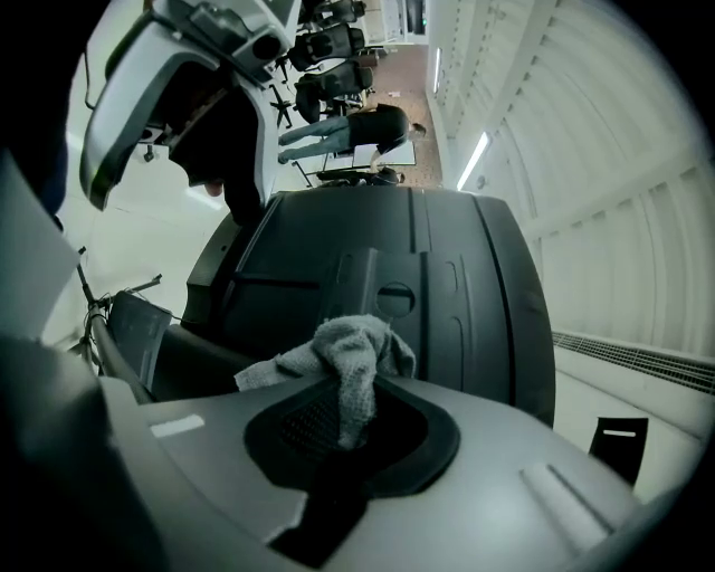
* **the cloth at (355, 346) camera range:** 9.8 centimeters
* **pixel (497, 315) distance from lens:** 19.1 centimeters
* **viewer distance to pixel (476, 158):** 162.3 centimeters
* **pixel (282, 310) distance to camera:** 23.4 centimeters
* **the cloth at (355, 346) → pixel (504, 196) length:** 272.9 centimeters
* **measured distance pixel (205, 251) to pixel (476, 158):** 277.3 centimeters
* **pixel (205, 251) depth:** 28.8 centimeters
